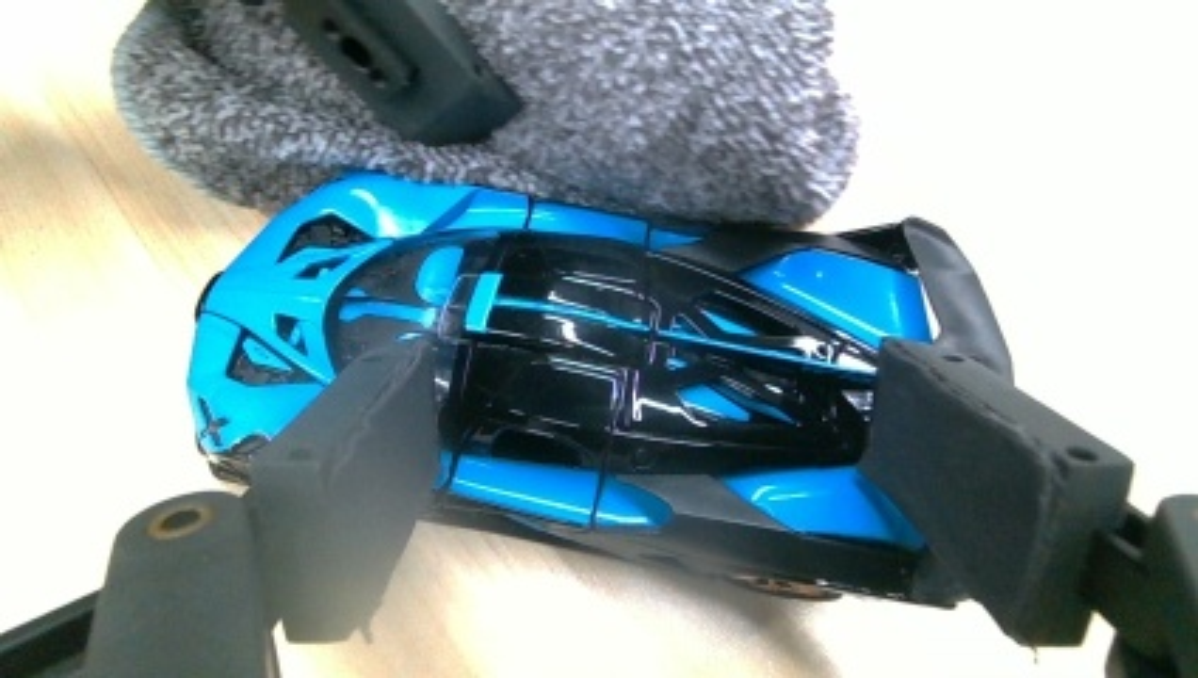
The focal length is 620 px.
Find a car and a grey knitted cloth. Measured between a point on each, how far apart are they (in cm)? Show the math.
Car: at (659, 346), depth ~ 10.7 cm
Grey knitted cloth: at (685, 120), depth ~ 10.6 cm
Gap in the image plane ~ 3.9 cm
Depth gap = 10.7 - 10.6 = 0.1 cm
Straight-line distance = sqrt(gap in the image plane**2 + depth gap**2) = sqrt(3.9**2 + 0.1**2) = 3.9 cm
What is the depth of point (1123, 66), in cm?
18.8
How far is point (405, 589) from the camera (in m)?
0.12
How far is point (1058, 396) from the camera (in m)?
0.14
